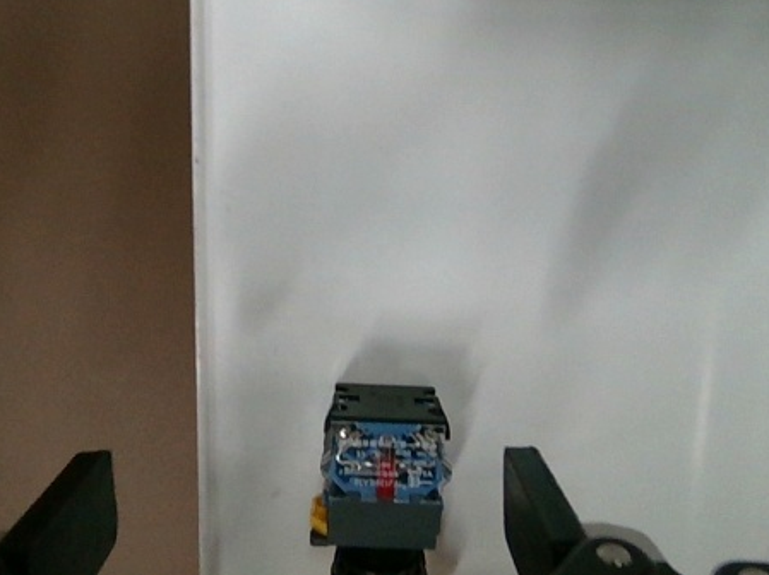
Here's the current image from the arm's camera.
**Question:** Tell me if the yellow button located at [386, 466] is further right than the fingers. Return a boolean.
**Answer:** true

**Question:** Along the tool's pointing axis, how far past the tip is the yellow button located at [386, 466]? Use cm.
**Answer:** 2.3 centimetres

